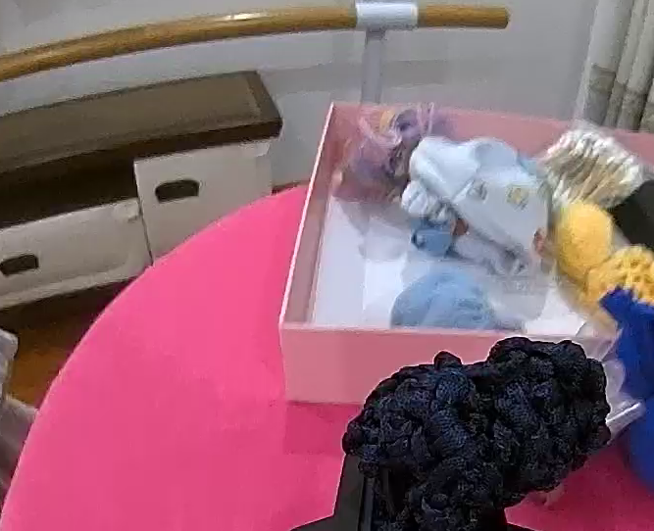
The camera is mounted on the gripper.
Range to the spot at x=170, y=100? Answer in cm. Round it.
142

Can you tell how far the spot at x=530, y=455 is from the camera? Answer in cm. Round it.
9

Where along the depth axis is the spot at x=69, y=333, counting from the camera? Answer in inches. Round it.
57

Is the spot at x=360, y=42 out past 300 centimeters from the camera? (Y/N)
N

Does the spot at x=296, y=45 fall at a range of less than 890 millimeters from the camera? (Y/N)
N

